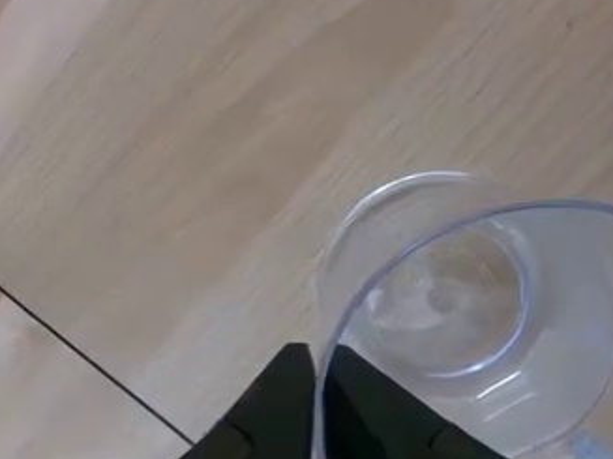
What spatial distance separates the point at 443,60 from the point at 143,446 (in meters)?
0.175

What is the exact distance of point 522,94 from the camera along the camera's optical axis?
0.163 meters

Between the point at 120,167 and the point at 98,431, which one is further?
the point at 98,431

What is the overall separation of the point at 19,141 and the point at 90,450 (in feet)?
0.418

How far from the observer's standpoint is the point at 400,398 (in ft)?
0.272

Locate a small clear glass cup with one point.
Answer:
(548, 340)

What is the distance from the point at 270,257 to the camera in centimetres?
17.1

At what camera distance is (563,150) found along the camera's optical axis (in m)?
0.167

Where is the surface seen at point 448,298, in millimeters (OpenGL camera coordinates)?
(45, -23, -197)

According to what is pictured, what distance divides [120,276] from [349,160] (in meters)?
0.073

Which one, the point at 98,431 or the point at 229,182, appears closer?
the point at 229,182

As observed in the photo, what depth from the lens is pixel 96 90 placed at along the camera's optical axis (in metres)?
0.166

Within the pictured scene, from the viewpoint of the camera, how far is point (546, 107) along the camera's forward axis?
164 mm

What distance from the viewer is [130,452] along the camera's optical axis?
0.229 metres

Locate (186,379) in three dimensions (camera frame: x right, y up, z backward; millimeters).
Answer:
(-37, -46, -181)

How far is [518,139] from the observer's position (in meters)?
0.166

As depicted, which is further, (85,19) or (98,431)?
(98,431)

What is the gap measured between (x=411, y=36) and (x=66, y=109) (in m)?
0.095
